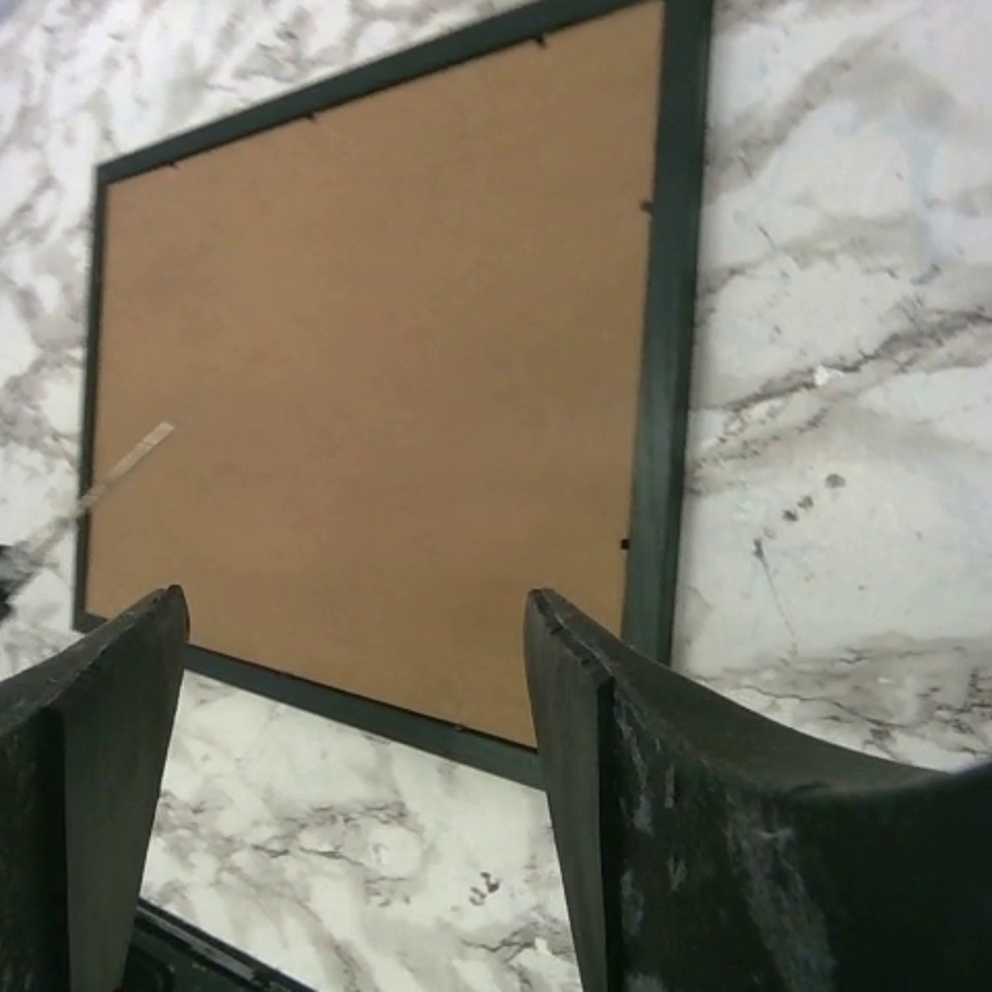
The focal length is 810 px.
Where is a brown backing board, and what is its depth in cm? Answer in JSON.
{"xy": [375, 300], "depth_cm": 40.8}
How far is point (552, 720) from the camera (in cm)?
12.5
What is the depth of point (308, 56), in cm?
45.8
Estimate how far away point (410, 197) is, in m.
0.395
